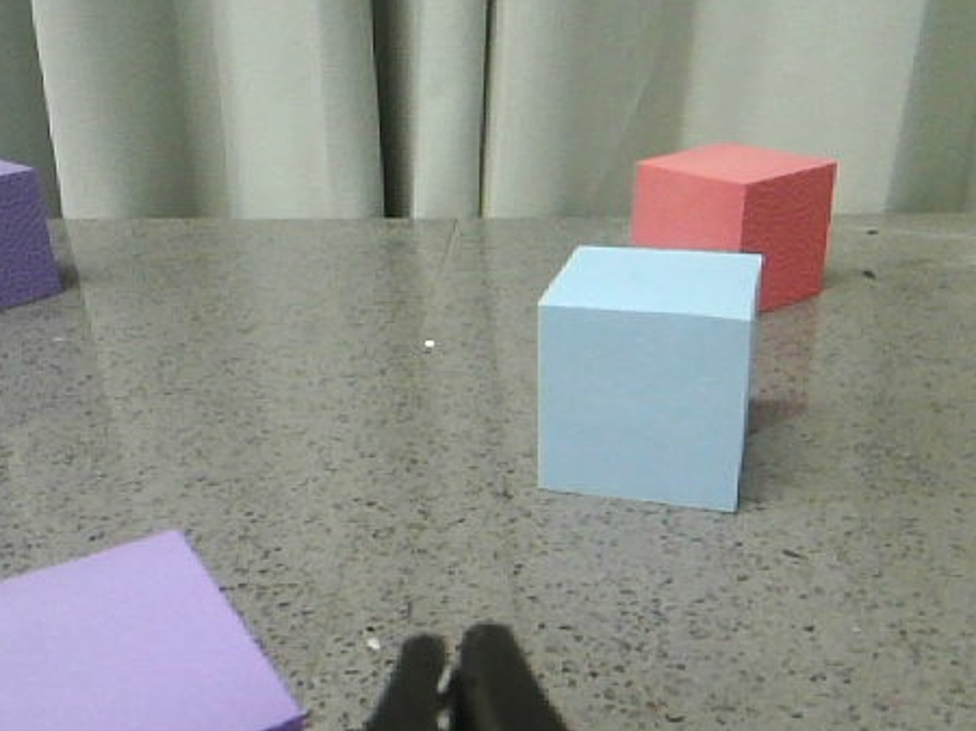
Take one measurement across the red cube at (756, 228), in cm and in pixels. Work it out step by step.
Actual size: about 8.7 cm
Edges: (632, 208), (829, 240)
Apparent size = sqrt((829 - 632)^2 + (240 - 208)^2) = 200 px
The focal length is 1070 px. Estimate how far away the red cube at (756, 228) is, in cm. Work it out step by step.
Depth = focal length * actual size / apparent size = 1070 * 8.7 / 200 = 46.5 cm
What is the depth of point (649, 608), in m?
0.272
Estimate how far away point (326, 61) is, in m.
0.595
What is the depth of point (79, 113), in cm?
62.9
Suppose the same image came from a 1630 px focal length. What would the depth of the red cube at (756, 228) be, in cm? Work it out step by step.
Depth = focal length * actual size / apparent size = 1630 * 8.7 / 200 = 70.9 cm
